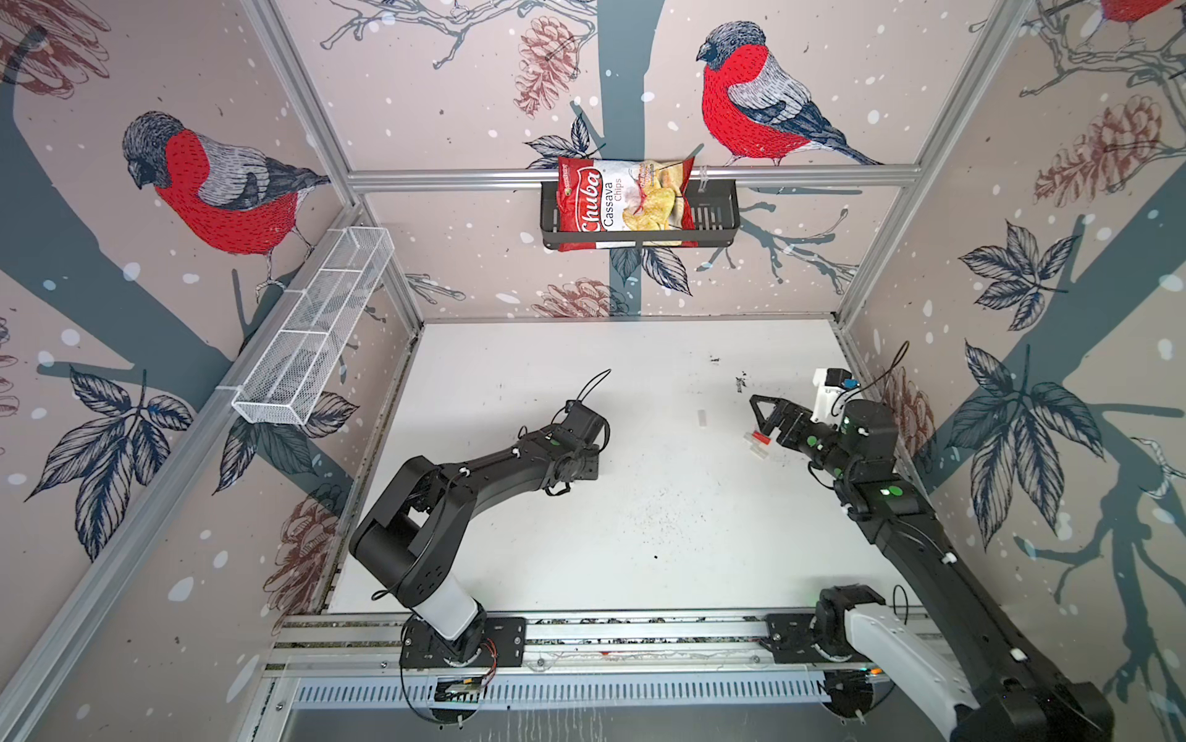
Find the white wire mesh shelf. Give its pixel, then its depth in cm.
(310, 341), 77.1 cm
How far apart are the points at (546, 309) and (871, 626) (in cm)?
97.3
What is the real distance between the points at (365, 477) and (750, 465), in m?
0.847
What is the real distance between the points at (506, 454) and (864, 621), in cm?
53.6
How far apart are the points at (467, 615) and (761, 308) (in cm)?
102.0
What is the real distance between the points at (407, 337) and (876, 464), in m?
1.152
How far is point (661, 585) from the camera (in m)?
0.811
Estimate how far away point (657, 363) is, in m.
1.130
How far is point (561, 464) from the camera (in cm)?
66.2
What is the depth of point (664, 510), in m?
0.897
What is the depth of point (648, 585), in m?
0.809
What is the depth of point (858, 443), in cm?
60.0
